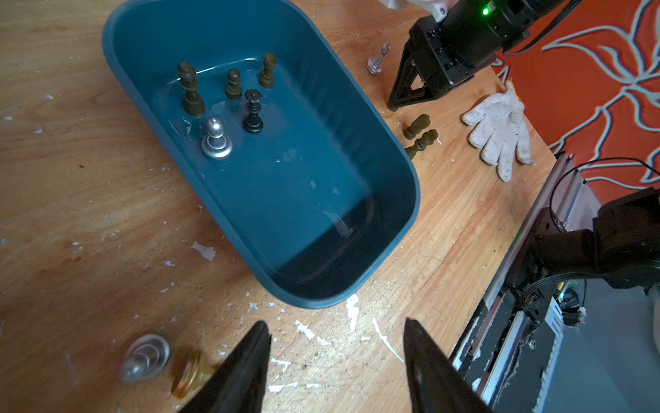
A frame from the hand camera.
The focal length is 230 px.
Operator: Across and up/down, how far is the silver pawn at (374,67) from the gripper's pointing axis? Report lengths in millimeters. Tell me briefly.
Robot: You'd move 59 mm to the right and 96 mm up.
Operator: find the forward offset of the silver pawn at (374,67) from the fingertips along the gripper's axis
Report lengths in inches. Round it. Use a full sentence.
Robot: For the fingertips to be even with the silver pawn at (374,67), the arm must advance 12 in.
